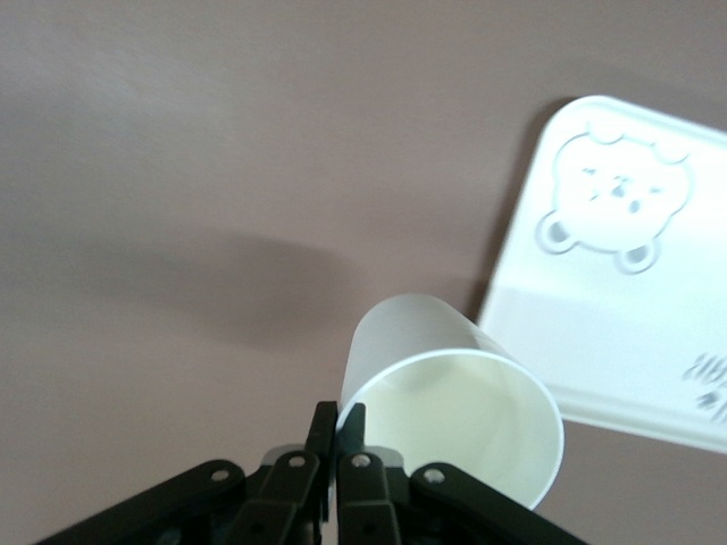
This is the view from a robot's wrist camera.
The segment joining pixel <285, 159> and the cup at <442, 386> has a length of 0.171 m.
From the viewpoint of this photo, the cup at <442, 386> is 0.218 m away.
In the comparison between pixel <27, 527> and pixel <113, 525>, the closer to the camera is pixel <113, 525>.
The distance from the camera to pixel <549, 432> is 0.147 m.
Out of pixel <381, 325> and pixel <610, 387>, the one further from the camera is pixel <610, 387>.
